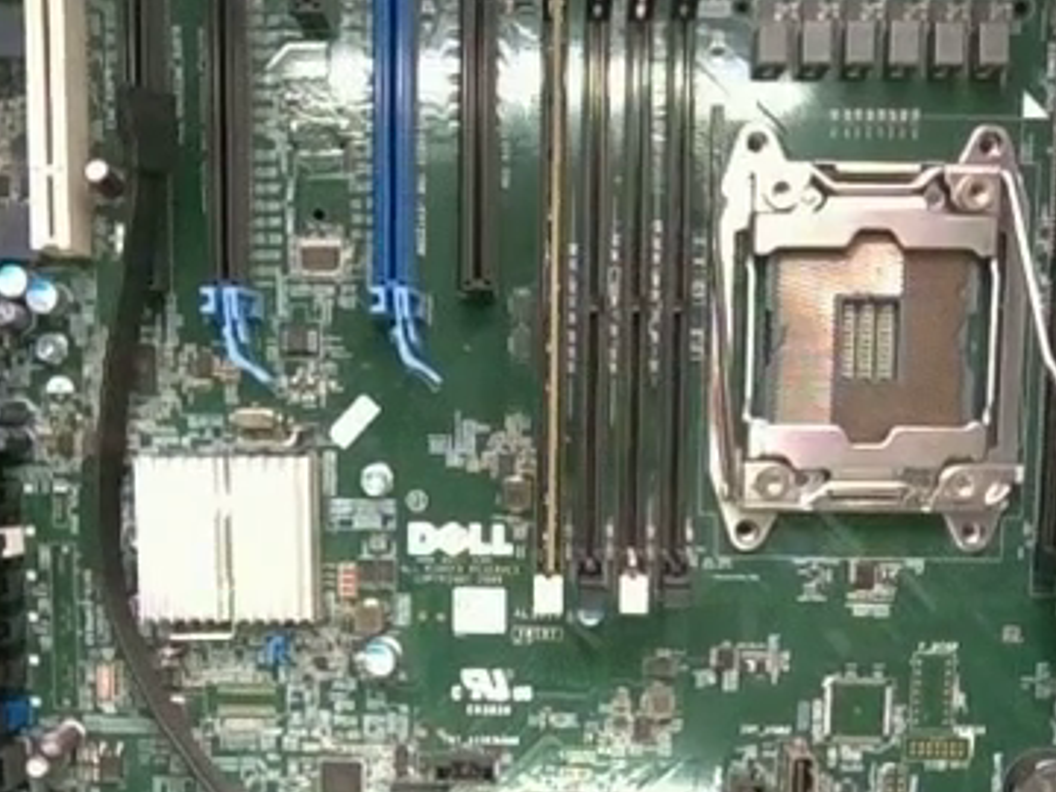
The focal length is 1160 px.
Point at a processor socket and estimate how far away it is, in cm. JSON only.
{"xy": [866, 344], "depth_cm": 28.3}
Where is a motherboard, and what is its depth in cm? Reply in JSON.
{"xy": [699, 277], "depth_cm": 28.4}
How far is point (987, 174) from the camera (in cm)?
27.4
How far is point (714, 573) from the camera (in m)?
0.292
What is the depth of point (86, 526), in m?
0.297
